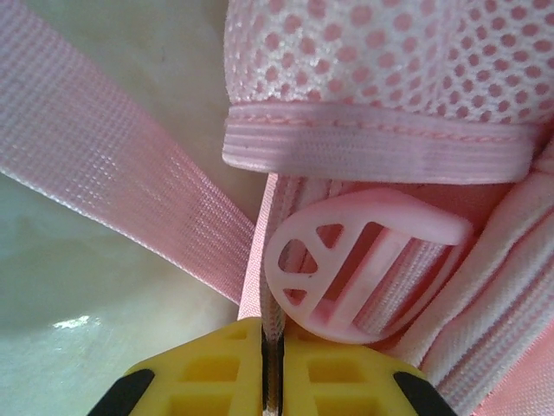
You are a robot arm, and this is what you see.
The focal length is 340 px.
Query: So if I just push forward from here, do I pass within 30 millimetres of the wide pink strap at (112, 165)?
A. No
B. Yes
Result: A
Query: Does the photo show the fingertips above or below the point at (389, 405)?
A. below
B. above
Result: B
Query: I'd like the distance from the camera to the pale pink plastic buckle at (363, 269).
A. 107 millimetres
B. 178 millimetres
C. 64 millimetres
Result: C
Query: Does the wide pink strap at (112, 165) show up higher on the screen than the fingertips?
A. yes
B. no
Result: A
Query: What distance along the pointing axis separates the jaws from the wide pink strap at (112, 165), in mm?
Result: 7 millimetres
